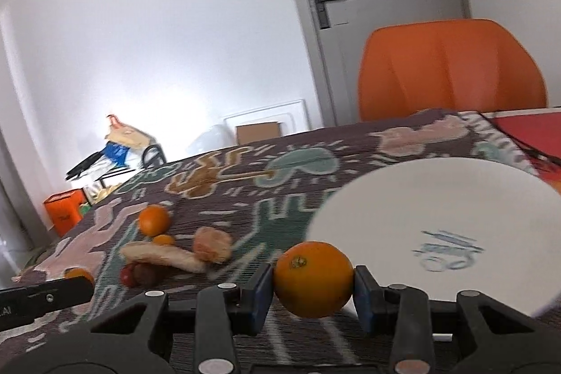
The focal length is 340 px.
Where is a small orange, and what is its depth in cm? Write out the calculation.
Location: (311, 276)
Opposite edges: (313, 241), (313, 318)
Apparent size = 318 - 241 = 77 px
Real size ~ 3.0 cm
Distance from the camera = focal length * real size / apparent size = 340 * 3.0 / 77 = 13.2 cm
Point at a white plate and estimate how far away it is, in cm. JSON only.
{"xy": [444, 228], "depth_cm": 27.0}
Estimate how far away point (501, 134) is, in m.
0.396
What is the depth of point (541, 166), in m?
0.336
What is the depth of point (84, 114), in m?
1.822
